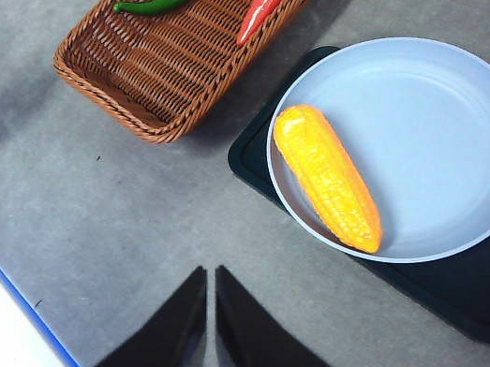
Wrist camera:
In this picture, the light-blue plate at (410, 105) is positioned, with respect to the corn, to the right.
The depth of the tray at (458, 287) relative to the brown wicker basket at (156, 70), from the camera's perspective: closer.
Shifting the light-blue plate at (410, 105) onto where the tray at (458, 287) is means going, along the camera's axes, 0.3 inches right, 5.6 inches down and 2.3 inches back.
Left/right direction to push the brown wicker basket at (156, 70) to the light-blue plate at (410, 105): right.
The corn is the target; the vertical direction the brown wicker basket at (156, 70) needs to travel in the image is down.
